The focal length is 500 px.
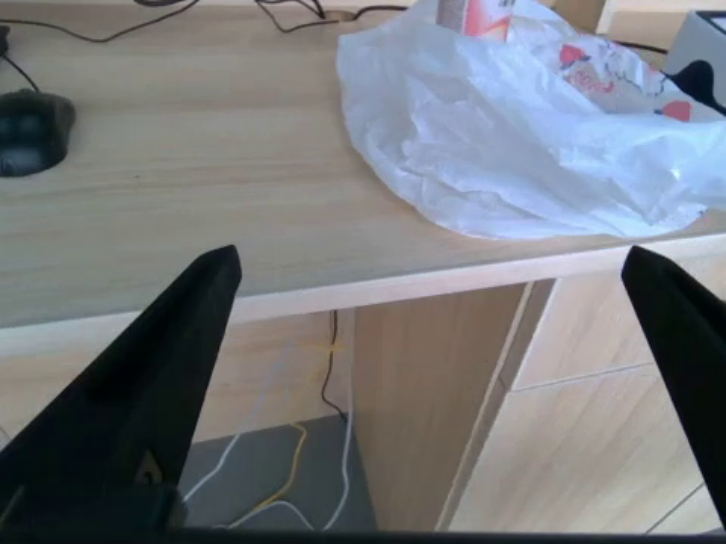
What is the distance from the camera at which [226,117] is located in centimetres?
39.6

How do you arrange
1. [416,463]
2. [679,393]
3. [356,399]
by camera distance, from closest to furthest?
1. [679,393]
2. [416,463]
3. [356,399]

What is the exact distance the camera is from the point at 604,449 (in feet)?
1.77

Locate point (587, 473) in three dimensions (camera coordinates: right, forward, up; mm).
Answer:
(278, 586, -249)

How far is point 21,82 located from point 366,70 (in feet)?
0.92

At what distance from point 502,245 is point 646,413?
344 mm

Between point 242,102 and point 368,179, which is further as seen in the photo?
point 242,102

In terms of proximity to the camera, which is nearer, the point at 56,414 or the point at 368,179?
the point at 56,414

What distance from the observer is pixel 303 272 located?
269 mm

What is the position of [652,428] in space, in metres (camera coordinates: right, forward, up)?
(0.332, 0.537, -0.179)

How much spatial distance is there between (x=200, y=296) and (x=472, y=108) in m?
0.21

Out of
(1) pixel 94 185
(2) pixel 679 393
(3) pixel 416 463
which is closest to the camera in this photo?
(2) pixel 679 393

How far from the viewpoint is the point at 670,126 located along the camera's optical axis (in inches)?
8.79

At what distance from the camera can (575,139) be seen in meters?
0.23

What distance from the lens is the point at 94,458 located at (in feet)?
0.23

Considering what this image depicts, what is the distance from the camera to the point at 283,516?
996 millimetres

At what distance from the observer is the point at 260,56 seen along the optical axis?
1.596ft

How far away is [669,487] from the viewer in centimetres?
73.8

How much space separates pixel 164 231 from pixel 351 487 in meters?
0.88

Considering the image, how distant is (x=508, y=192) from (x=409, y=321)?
34.9 centimetres

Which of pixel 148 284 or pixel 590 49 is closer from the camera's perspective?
pixel 148 284

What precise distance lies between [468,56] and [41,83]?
0.36 meters

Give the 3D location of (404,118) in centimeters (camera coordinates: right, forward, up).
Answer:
(2.7, 31.1, 9.6)
